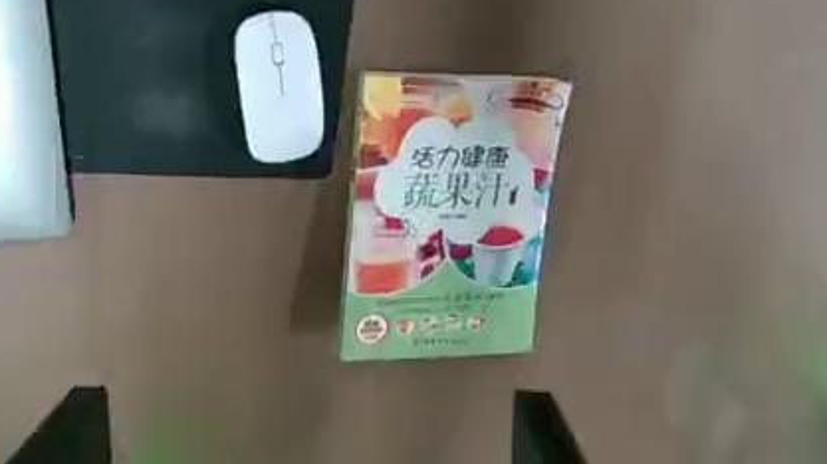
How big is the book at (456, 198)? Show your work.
Physical size ≈ 24.0 cm
Endpoints: (445, 354), (465, 76)
Size in pixels = sqrt((465 - 445)^2 + (354 - 76)^2) = 279 px
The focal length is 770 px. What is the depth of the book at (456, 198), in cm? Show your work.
Distance from the camera = focal length * physical size / size in pixels = 770 * 24.0 / 279 = 66.2 cm
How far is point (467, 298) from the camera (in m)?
0.655
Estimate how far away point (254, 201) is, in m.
0.602
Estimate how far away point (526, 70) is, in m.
0.621
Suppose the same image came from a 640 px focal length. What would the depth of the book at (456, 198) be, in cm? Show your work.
Distance from the camera = focal length * physical size / size in pixels = 640 * 24.0 / 279 = 55.1 cm
